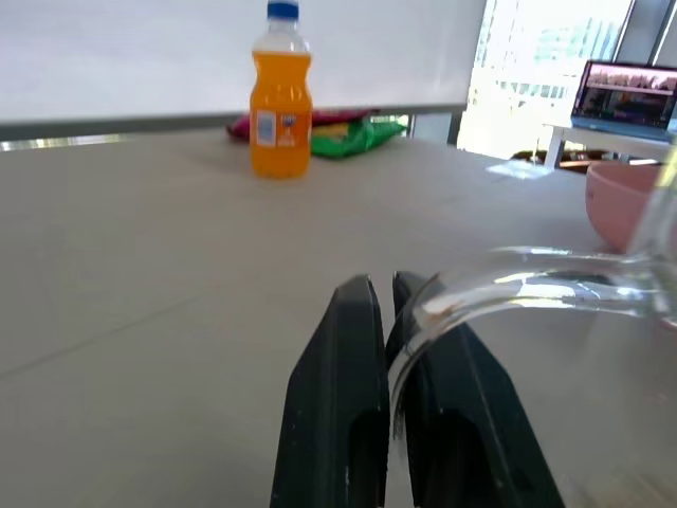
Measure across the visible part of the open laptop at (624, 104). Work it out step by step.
Real size ≈ 20.2 cm
Edges: (621, 134), (629, 64)
Apparent size = √((629 - 621)² + (134 - 64)²) = 70 px
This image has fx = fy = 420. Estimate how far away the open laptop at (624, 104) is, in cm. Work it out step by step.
Distance = focal length · real size / apparent size = 420 · 20.2 / 70 = 121.2 cm
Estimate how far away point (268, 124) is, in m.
0.40
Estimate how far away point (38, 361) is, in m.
0.17
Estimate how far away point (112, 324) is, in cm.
19.3
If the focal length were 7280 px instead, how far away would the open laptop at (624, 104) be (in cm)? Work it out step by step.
Distance = focal length · real size / apparent size = 7280 · 20.2 / 70 = 2100.8 cm
